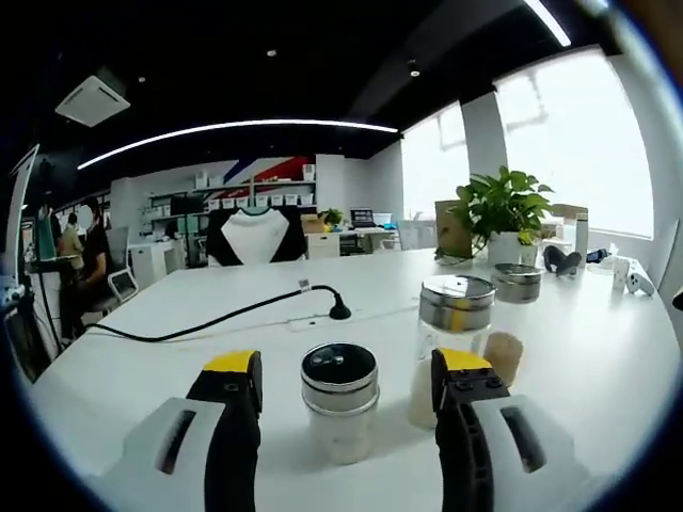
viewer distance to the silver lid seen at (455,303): 12.0 cm.
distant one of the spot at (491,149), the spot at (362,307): The spot at (491,149).
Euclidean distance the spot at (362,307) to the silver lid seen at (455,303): 30.8 cm.
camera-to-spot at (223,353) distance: 24.6 cm.
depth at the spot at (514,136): 171.5 cm.
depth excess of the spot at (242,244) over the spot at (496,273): 75.8 cm.
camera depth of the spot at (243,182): 436.9 cm.
